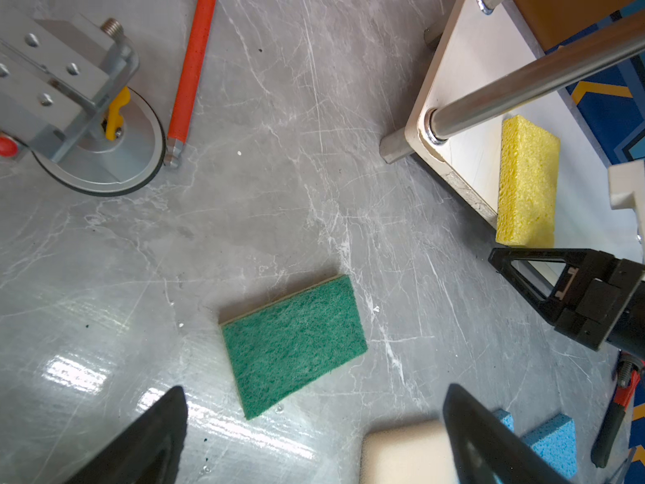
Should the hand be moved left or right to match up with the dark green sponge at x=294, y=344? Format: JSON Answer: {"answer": "left"}
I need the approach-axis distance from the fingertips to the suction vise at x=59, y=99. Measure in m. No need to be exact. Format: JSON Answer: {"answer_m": 0.06}
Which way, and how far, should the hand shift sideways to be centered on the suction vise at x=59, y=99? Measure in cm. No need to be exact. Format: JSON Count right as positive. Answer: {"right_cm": -10}
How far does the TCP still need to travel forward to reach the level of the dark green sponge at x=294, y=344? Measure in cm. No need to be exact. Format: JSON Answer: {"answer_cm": 10}
